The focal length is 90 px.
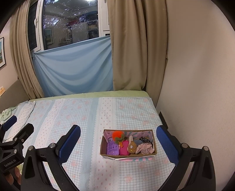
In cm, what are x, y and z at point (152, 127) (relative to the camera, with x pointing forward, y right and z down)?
(64.0, 26.5, 21.7)

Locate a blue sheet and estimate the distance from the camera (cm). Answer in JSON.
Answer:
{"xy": [73, 69], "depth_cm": 102.5}

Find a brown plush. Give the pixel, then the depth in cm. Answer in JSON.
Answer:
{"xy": [132, 147], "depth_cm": 45.5}

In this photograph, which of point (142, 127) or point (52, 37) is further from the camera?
point (52, 37)

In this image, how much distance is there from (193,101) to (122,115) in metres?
0.581

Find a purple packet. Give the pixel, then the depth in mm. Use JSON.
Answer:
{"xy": [112, 148], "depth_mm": 496}

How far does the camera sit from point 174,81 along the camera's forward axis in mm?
688

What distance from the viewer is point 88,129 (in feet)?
2.149

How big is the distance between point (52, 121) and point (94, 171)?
61.2 centimetres

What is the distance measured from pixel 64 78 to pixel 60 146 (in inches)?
49.91

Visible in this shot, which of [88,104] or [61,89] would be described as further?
[61,89]

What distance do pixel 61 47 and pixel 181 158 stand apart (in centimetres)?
128.6

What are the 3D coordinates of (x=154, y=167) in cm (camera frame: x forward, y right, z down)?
(40.1, 22.6, 41.4)

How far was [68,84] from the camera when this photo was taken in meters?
1.138

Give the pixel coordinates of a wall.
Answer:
(198,88)

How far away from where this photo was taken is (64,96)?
1.005 m

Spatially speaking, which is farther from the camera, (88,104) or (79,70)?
(79,70)

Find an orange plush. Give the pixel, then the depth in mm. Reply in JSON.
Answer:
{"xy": [117, 134], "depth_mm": 503}

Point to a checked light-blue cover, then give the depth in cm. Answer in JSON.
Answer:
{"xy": [88, 117], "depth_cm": 74.5}

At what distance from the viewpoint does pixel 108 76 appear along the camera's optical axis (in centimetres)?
116.4

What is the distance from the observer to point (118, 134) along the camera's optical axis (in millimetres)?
505

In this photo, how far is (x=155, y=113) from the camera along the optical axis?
0.748m

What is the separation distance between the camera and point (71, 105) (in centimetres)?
86.0
